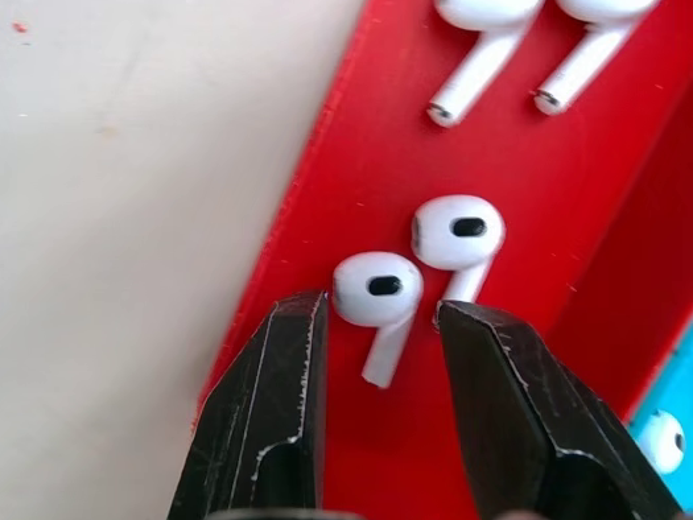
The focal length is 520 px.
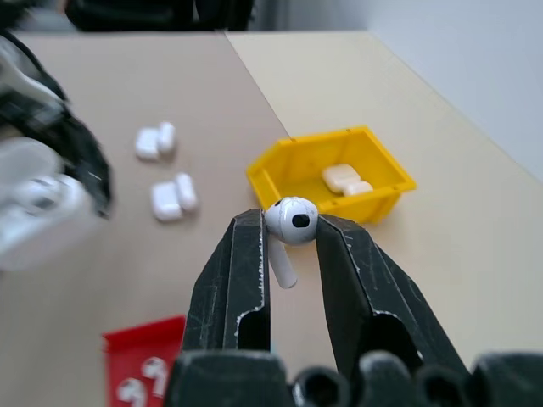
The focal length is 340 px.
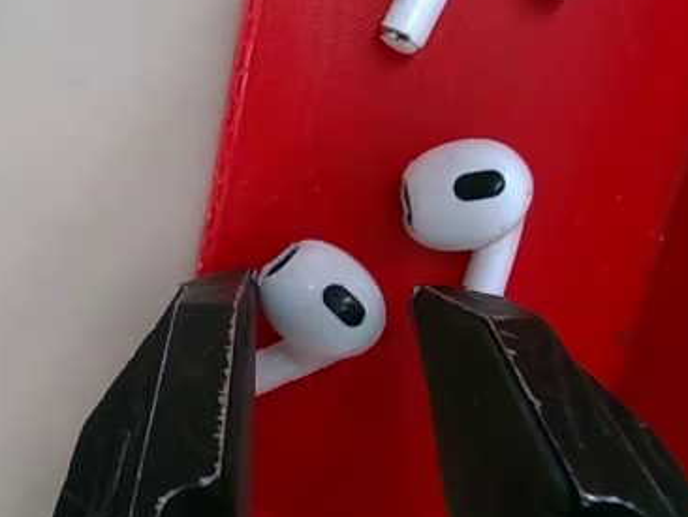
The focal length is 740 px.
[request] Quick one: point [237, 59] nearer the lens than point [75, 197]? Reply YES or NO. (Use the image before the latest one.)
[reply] NO
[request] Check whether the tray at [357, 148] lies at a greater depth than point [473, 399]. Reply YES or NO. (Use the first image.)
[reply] YES
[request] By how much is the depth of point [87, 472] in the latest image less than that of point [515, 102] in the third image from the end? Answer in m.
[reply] 0.046 meters
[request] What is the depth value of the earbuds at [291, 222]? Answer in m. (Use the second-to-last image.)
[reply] Approximately 0.095 meters
